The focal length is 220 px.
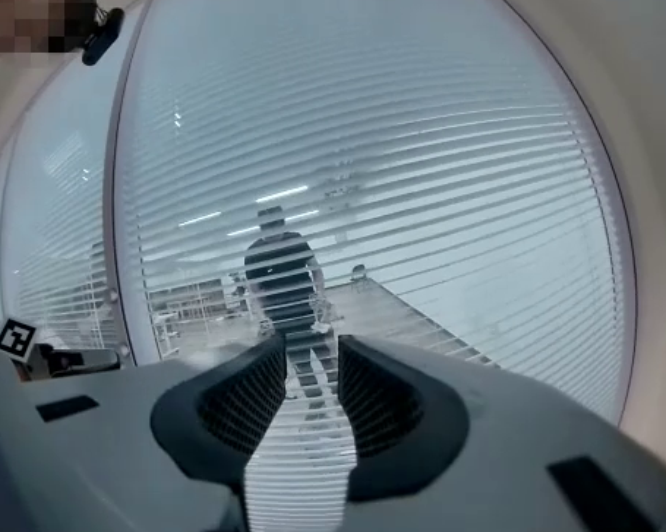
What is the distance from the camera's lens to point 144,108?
0.314 meters

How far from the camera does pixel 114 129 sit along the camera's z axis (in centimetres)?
30.6

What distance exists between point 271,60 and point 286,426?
0.683 metres

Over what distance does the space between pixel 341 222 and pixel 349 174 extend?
0.077m

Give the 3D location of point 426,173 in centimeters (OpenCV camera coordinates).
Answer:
(15.2, -14.1, 32.0)

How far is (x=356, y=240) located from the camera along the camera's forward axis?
33.3 cm

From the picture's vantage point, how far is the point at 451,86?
0.980 ft

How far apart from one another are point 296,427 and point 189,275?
322mm

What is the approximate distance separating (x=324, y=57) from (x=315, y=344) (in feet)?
1.676

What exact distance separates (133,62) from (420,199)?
0.830 meters

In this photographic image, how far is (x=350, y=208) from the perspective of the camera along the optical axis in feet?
1.079

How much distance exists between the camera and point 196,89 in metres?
0.312

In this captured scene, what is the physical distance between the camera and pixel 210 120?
317 mm

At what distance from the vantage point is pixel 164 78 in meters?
0.310

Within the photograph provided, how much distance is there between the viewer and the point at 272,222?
33.0 centimetres

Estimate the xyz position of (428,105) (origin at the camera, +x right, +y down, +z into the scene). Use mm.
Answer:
(172, -263, 305)

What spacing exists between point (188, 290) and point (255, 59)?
0.476 meters

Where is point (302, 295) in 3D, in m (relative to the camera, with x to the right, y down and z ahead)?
(-0.046, 0.047, 0.340)
